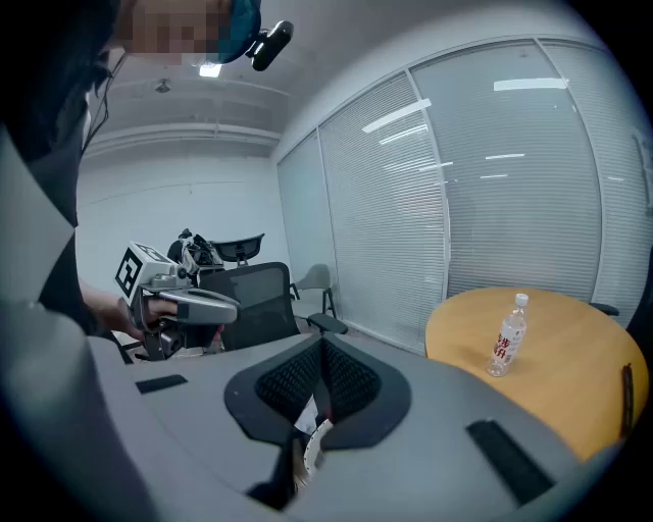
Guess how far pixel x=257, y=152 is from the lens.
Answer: Approximately 2.39 metres.
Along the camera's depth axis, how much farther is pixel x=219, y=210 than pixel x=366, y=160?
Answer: Approximately 0.87 metres.
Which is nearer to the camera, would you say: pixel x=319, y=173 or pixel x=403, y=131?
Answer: Pixel x=403, y=131.
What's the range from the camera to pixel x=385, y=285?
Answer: Approximately 1.34 metres.
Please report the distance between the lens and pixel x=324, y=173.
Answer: Approximately 1.64 metres.
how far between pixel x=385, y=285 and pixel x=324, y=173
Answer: Approximately 1.38 metres.
